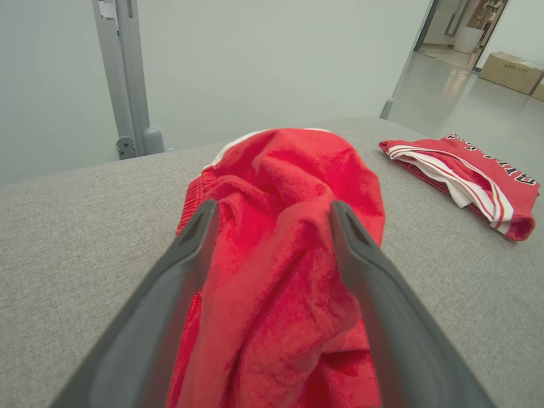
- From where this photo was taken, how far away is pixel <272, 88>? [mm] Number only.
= 773
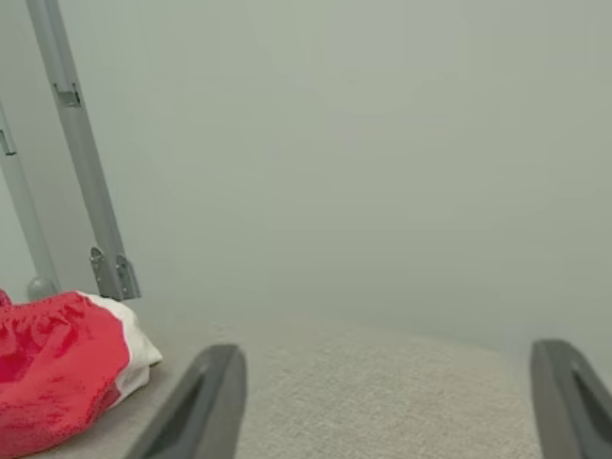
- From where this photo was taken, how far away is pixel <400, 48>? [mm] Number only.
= 776
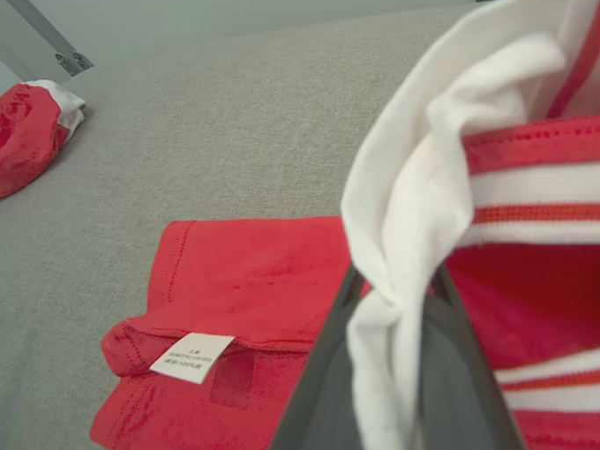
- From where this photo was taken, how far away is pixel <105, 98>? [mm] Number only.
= 548
